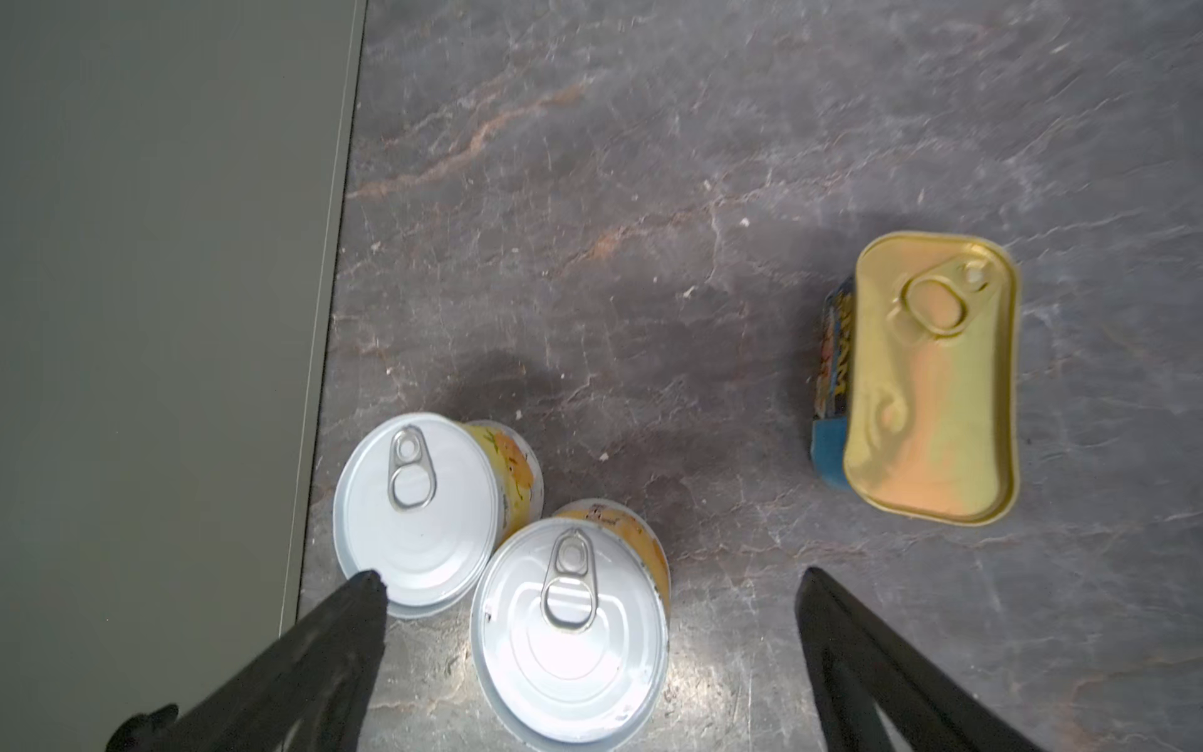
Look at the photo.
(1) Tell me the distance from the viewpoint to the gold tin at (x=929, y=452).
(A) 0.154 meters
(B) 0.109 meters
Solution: A
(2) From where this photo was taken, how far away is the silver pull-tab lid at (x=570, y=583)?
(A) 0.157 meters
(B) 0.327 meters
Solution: A
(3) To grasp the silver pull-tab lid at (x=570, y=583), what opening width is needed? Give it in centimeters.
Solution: 1.9 centimeters
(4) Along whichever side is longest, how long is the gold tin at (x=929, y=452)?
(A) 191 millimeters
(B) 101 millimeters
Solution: B
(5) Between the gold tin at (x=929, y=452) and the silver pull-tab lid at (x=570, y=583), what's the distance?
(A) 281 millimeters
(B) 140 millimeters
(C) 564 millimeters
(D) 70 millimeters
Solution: B
